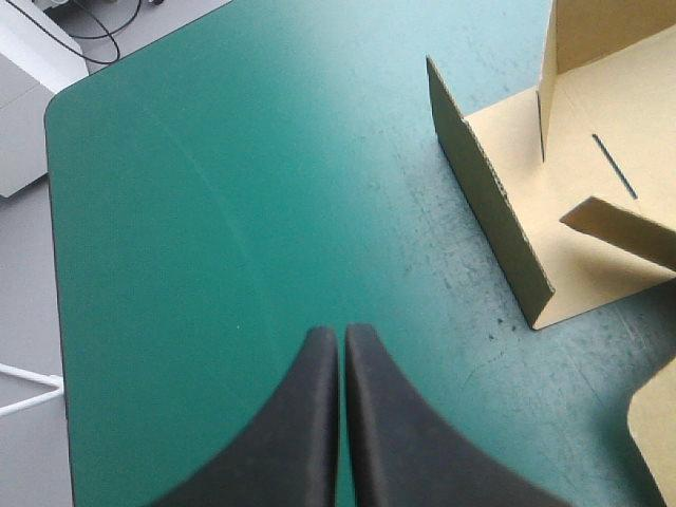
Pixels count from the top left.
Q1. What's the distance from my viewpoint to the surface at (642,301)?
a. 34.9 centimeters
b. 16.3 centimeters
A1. a

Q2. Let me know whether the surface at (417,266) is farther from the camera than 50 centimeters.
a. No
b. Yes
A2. a

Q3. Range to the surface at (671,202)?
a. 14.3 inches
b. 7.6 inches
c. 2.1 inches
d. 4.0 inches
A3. a

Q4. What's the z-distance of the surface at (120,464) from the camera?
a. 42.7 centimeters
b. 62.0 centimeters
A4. a

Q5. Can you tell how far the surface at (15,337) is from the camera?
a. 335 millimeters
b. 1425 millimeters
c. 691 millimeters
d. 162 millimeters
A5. b

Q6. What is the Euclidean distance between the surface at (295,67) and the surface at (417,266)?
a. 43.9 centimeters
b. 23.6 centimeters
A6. b

